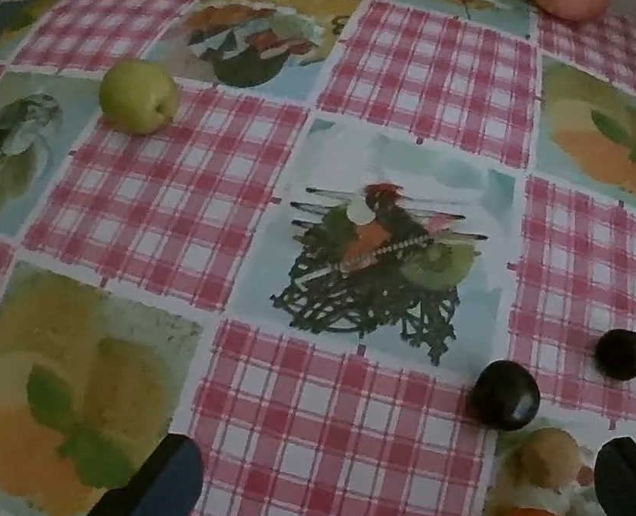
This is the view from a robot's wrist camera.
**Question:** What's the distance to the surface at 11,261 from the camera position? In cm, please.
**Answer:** Roughly 21.1 centimeters

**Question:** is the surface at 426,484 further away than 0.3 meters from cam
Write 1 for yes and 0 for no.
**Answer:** 0

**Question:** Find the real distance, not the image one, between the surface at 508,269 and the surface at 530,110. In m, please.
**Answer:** Roughly 0.113 meters

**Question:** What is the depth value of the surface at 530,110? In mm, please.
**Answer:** Roughly 257 millimeters

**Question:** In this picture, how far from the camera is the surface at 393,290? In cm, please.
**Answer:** Roughly 20.7 centimeters

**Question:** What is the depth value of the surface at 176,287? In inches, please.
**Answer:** Roughly 8.1 inches

